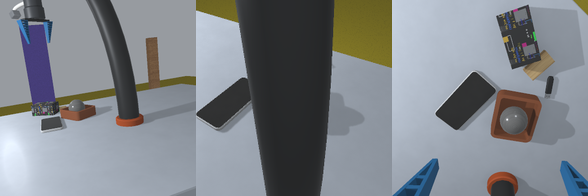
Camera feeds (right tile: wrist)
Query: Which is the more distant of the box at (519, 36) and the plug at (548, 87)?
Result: The plug.
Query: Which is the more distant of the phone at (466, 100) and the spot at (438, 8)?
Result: The phone at (466, 100).
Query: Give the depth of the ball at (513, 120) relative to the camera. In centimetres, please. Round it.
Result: Approximately 39 cm.
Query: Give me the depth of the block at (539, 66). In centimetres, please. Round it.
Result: Approximately 39 cm.
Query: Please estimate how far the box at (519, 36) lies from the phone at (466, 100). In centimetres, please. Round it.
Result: Approximately 19 cm.
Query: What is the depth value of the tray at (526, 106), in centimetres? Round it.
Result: Approximately 45 cm.
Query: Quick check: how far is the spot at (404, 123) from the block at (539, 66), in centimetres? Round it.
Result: Approximately 36 cm.
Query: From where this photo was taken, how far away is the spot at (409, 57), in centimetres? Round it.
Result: Approximately 41 cm.
